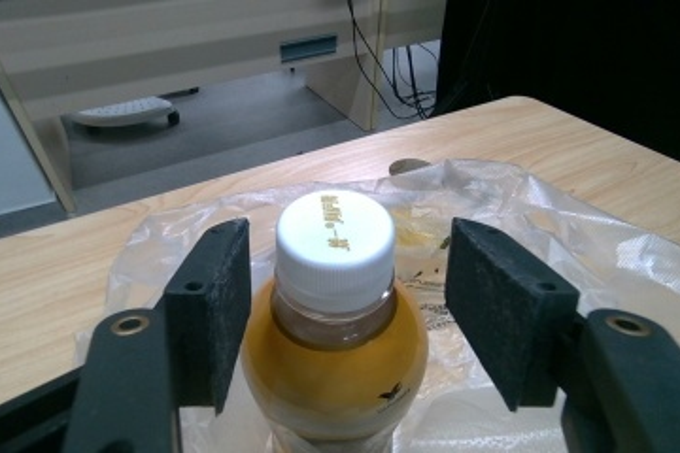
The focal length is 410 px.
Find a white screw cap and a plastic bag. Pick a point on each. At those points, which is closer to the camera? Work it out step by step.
White screw cap: pixel (335, 231), depth ≈ 10.0 cm
Plastic bag: pixel (635, 274), depth ≈ 22.2 cm
Depths: 10.0 < 22.2
Closer to the camera: white screw cap
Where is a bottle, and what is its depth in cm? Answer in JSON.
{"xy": [335, 346], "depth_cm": 10.7}
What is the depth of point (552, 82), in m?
1.36
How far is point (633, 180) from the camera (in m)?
0.40
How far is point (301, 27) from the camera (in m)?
1.35
